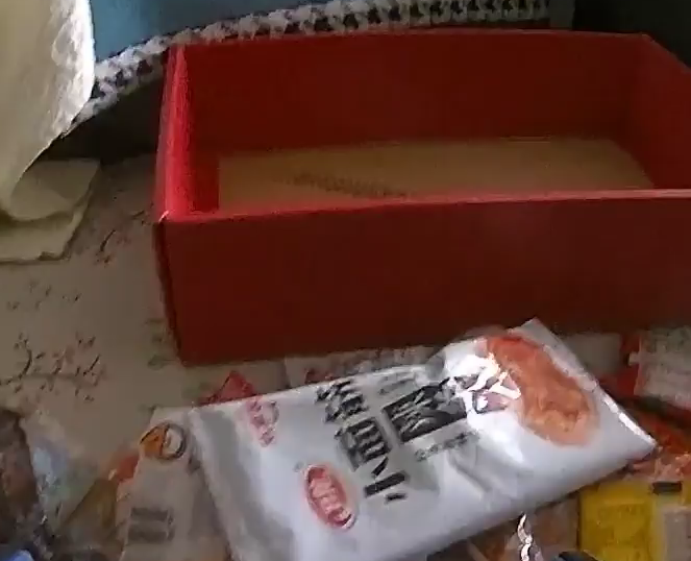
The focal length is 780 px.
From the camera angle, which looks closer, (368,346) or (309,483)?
(309,483)

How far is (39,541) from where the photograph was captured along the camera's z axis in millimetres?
218

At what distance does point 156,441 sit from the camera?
23.8 cm

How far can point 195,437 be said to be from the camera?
231 mm

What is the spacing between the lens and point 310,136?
1.450 feet

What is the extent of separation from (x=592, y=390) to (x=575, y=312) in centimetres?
7.7

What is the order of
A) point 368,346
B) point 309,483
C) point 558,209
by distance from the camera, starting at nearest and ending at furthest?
point 309,483 → point 558,209 → point 368,346

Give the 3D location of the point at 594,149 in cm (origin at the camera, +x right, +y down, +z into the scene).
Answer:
(15.2, -8.2, 45.7)

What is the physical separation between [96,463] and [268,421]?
0.079 m

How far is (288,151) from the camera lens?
0.442m

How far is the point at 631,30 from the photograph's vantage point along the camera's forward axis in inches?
20.30

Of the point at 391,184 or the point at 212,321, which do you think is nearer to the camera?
the point at 212,321

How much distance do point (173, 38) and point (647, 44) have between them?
0.908ft

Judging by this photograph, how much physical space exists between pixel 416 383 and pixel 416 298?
7.0 cm

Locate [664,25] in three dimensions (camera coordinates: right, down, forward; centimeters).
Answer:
(22.0, -18.0, 48.7)

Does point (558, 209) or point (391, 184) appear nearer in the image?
point (558, 209)

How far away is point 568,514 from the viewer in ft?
0.747

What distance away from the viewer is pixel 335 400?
0.233 metres

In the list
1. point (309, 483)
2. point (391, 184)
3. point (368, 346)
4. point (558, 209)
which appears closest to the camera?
point (309, 483)

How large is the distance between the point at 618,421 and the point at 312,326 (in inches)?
4.80

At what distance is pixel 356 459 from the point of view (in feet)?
0.717

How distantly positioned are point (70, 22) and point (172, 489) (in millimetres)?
220

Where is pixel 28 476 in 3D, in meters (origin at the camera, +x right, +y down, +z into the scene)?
(-0.107, 0.065, 0.243)
